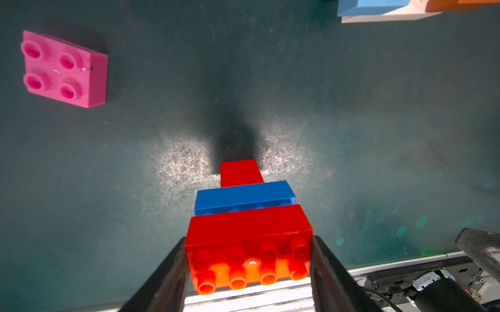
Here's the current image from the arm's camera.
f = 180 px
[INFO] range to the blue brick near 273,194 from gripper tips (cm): 3
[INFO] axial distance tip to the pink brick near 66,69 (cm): 5
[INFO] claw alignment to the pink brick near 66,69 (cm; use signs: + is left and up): 11, 8
